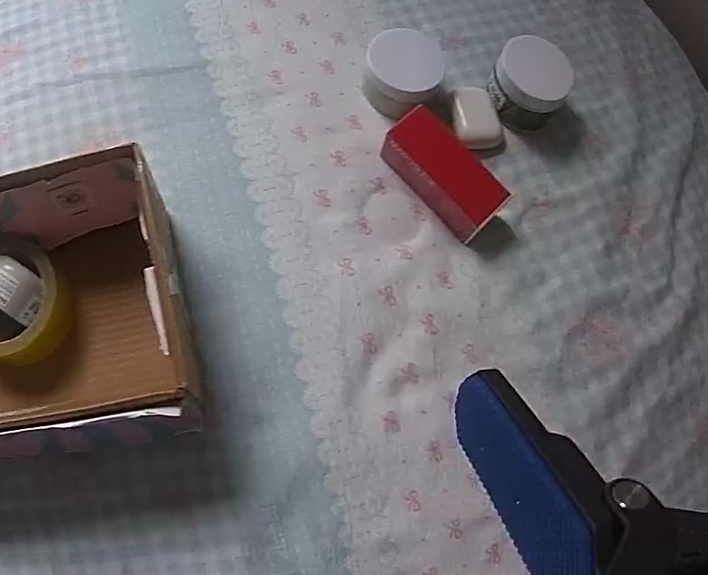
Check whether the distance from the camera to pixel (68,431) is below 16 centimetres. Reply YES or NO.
NO
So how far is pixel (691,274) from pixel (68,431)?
52.0 centimetres
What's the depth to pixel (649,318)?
42.9 centimetres
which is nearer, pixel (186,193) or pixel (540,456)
Pixel (540,456)
